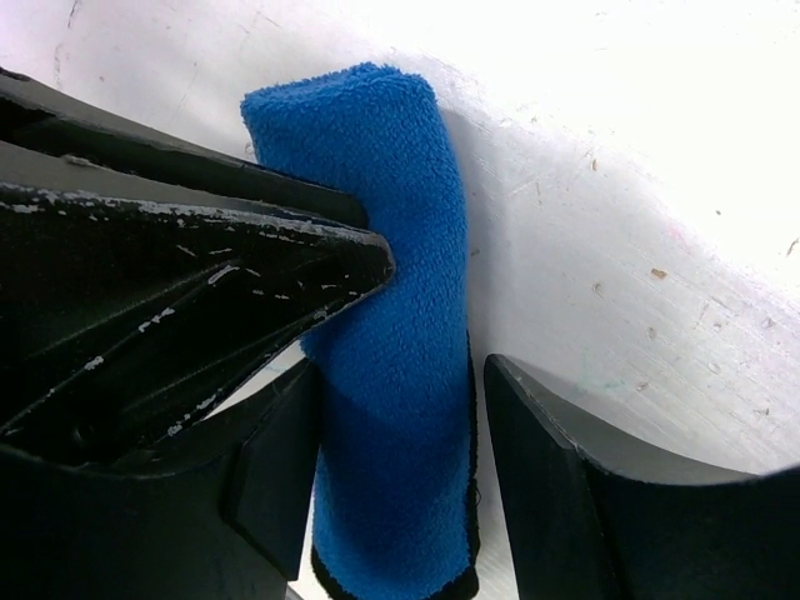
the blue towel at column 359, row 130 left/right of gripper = left
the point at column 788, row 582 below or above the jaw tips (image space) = below
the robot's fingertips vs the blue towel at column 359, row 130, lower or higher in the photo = lower
